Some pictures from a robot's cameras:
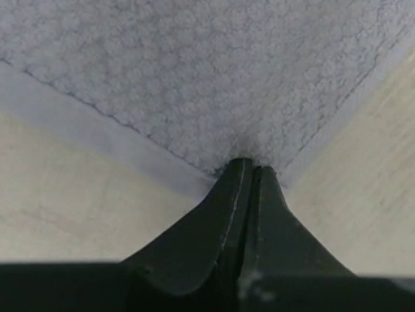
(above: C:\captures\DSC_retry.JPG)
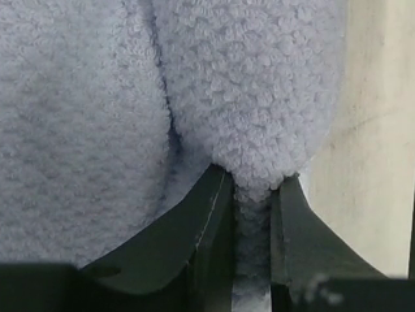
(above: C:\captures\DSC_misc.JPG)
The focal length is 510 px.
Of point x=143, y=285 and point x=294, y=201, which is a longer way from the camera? point x=294, y=201
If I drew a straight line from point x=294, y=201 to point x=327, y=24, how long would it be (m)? 0.05 meters
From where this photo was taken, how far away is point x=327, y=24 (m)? 0.13 meters
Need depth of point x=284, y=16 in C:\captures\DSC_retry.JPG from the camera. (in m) 0.12 meters
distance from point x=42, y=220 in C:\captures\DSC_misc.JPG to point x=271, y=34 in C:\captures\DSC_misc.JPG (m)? 0.07 meters
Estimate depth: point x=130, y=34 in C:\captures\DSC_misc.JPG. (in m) 0.14 meters
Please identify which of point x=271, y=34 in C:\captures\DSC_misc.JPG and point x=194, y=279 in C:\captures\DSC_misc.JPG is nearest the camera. point x=194, y=279 in C:\captures\DSC_misc.JPG
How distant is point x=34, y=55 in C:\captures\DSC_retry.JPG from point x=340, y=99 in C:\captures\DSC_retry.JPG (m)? 0.08 meters
